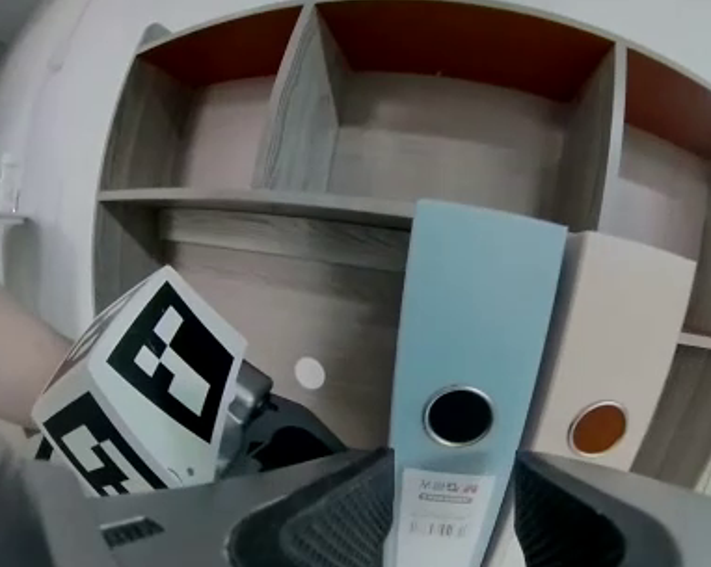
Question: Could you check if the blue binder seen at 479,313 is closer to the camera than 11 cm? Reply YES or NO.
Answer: YES

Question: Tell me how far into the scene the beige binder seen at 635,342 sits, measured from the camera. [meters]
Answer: Roughly 0.072 m.

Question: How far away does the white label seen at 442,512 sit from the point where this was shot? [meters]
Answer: 0.103 m, roughly.

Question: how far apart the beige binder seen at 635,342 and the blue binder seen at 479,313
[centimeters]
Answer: Close to 6.9 cm.

